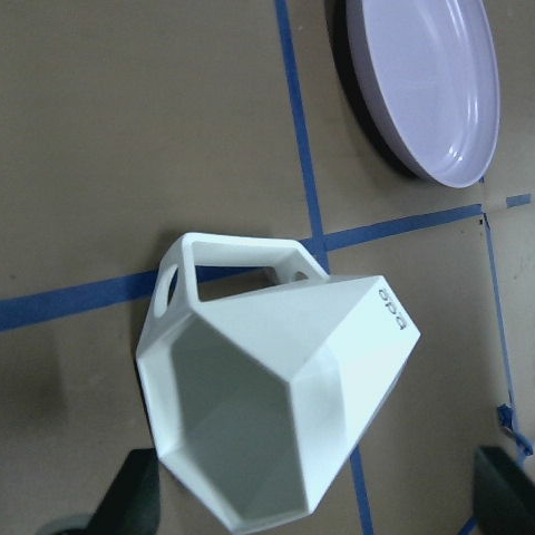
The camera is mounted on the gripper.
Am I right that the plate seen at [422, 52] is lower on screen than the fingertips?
Nope.
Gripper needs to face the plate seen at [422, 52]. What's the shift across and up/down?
Adjust 9.8cm to the right and 19.7cm up.
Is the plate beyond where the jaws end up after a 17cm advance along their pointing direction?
Yep
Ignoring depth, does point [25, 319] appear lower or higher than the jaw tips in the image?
In the image, point [25, 319] appears higher than the jaw tips.
